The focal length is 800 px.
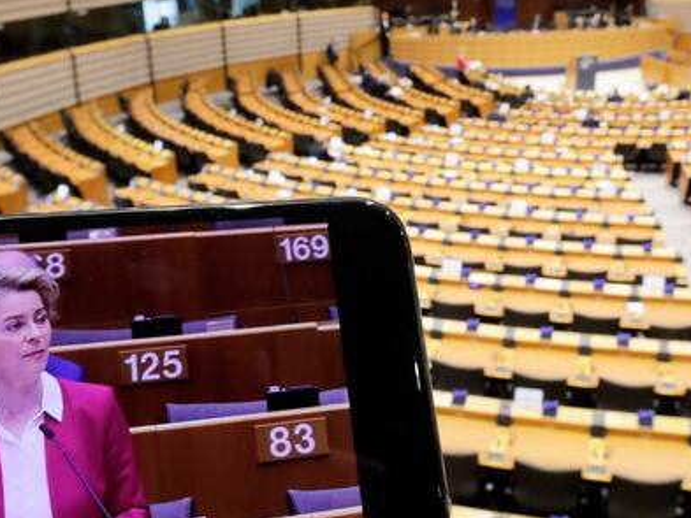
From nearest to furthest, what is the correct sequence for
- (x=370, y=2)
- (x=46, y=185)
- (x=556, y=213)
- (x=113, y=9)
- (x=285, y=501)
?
(x=285, y=501), (x=556, y=213), (x=46, y=185), (x=113, y=9), (x=370, y=2)

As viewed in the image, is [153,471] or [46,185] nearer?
[153,471]

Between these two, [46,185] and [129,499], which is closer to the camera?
[129,499]

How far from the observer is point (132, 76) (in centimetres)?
2204

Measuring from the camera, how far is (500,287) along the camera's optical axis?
8.74 metres

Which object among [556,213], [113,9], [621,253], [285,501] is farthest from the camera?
[113,9]

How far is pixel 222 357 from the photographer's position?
5.10 feet

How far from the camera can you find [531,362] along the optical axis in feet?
23.2

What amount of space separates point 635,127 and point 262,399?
1762 centimetres

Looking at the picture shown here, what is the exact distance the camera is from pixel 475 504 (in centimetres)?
587

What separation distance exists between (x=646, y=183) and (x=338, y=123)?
24.2ft

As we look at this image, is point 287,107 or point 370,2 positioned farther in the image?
point 370,2

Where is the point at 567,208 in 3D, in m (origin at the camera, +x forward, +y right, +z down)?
(11.76, 3.34, -0.77)

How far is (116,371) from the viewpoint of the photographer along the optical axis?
148 centimetres

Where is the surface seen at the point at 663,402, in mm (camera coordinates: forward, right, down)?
(6615, 2711, 1227)

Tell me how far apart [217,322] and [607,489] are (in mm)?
4750

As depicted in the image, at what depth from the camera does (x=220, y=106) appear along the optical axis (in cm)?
2296

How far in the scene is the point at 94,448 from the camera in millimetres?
1434

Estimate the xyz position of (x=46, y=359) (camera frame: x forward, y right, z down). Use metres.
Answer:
(1.44, -0.51, 0.17)

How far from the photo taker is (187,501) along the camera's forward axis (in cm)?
141

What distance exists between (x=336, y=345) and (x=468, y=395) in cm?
544

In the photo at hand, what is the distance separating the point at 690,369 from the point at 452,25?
76.6ft

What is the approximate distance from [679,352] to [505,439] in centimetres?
218
